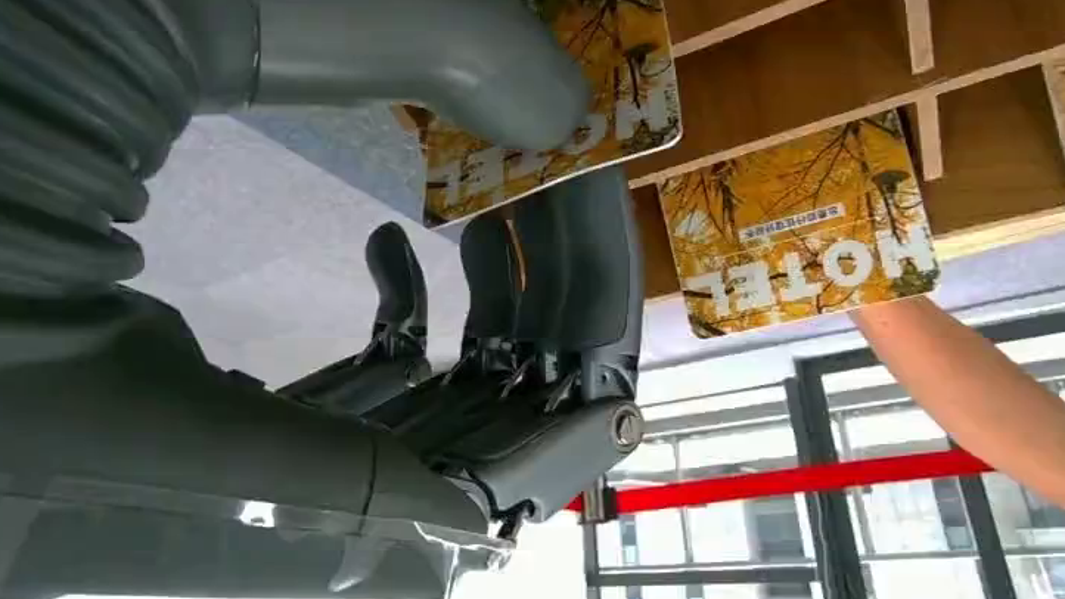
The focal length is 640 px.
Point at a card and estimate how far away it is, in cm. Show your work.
Position in the image: (800, 235)
Opposite edges: (676, 262), (921, 198)
Size in pixels = √((921 − 676)² + (262 − 198)²) = 253 px
Actual size ≈ 4.9 cm
Depth = focal length × actual size / size in pixels = 640 × 4.9 / 253 = 12.4 cm
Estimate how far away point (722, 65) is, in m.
0.12
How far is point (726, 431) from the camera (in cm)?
246.6
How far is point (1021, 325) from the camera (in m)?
2.17
